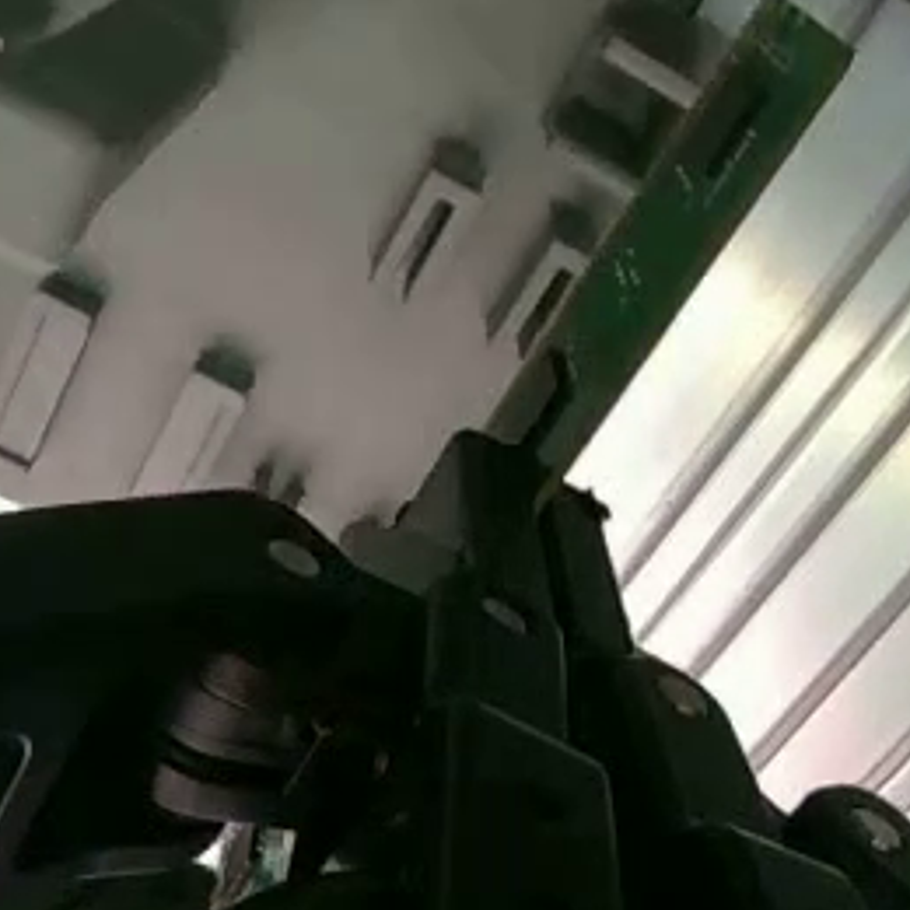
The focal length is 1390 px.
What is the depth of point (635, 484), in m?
0.421
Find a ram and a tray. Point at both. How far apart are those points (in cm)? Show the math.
Ram: at (691, 211), depth ≈ 16.2 cm
Tray: at (281, 92), depth ≈ 35.9 cm
Gap across the image ≈ 10.9 cm
Depth gap = 35.9 - 16.2 = 19.7 cm
Distance = √(gap across the image² + depth gap²) = √(10.9² + 19.7²) = 22.5 cm
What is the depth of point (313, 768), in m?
0.115
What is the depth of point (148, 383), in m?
0.402
